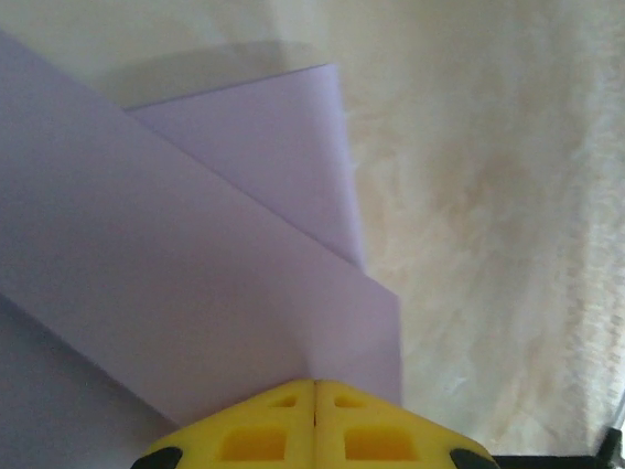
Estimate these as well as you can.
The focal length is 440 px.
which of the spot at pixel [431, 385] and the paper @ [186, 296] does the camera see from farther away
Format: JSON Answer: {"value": "spot at pixel [431, 385]"}
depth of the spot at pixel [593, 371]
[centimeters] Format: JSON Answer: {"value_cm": 32.9}
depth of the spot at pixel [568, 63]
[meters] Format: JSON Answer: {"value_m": 0.214}
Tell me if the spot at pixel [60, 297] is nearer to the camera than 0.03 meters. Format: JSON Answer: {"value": false}
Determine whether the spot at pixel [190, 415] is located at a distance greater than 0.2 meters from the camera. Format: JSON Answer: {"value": false}
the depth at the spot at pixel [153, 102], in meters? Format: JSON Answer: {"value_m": 0.073}
